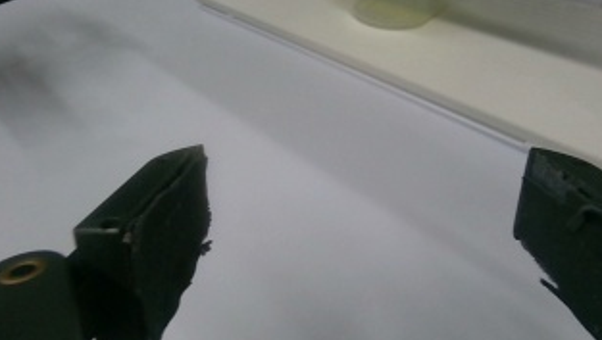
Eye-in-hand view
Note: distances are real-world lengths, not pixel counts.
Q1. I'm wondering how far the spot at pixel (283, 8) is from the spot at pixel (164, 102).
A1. 5.3 inches.

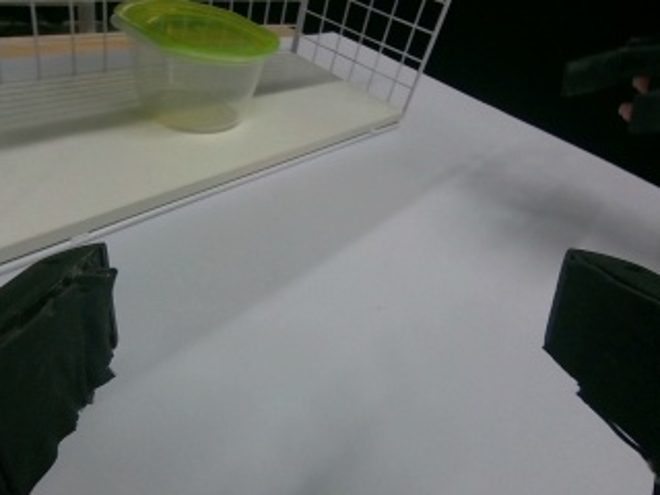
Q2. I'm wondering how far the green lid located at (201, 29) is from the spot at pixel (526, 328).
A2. 11.7 inches.

